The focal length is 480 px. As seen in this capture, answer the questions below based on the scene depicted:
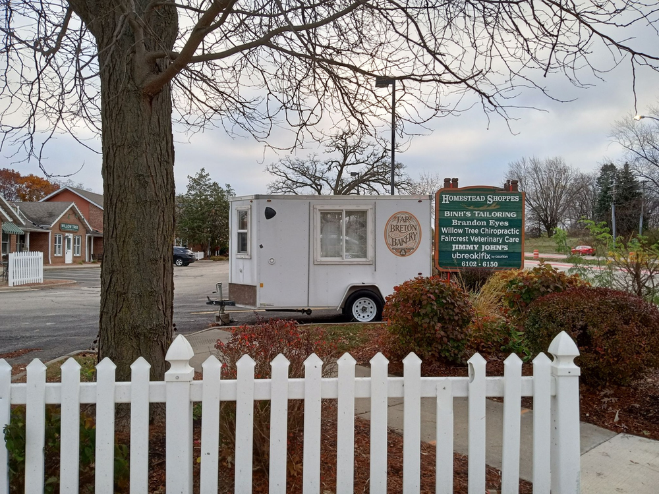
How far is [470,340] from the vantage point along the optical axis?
20.4 feet

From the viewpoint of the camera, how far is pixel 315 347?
3562 mm

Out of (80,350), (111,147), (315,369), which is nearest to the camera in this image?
(315,369)

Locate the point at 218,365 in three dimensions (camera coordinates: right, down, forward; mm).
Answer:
(-576, 617, 2475)

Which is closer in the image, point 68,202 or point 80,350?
point 80,350

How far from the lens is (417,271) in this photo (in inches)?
393

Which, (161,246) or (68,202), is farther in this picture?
(68,202)

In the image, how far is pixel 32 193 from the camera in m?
59.0

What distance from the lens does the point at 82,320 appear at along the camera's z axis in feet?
35.8

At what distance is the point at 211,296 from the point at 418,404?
14.1 meters

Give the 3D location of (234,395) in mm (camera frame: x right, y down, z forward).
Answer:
(-501, 787, 2525)

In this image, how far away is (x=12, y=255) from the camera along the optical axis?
1958cm

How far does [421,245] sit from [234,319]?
4.55 m

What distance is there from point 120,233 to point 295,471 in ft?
6.83

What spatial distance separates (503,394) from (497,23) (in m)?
3.22

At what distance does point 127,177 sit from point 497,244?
34.3 ft

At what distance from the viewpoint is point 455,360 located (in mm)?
5895

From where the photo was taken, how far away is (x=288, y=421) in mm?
2930

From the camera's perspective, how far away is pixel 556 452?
8.63 ft

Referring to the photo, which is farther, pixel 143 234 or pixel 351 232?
pixel 351 232

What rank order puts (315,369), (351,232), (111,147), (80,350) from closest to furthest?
1. (315,369)
2. (111,147)
3. (80,350)
4. (351,232)

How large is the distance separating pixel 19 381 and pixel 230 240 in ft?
19.0

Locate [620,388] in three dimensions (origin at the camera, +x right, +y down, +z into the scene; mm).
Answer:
(2907, 1413, 4766)
